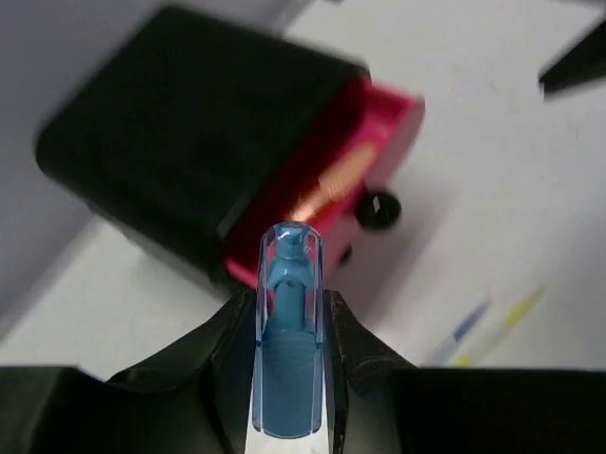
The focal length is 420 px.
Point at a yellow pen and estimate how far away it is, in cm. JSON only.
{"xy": [489, 339], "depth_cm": 36.6}
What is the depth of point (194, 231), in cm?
25.6
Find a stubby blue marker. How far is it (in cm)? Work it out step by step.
Pixel: (288, 355)
Edges: (286, 437), (293, 223)
Size in pixels = √((293 - 286)² + (437 - 223)²) = 214 px
Actual size ≈ 7.5 cm
Depth = focal length × actual size / size in pixels = 420 × 7.5 / 214 = 14.7 cm
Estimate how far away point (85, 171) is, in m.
0.29
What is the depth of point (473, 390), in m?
0.03
